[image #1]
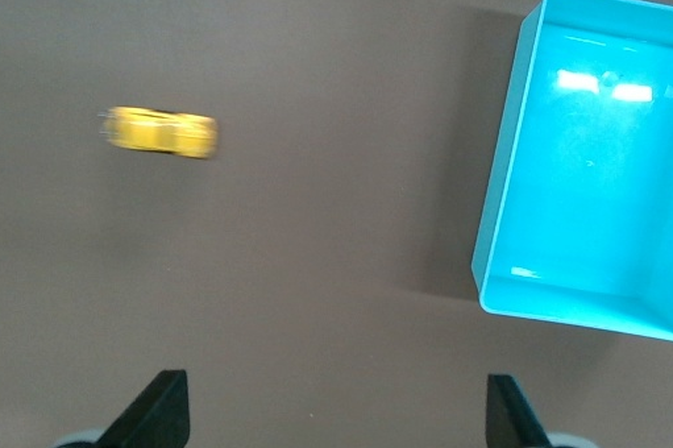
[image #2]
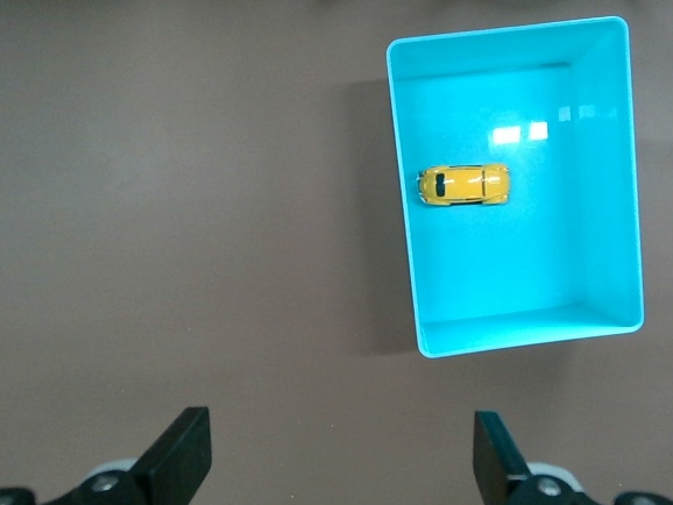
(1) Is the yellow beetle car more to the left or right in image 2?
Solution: right
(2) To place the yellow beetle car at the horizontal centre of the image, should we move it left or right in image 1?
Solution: right
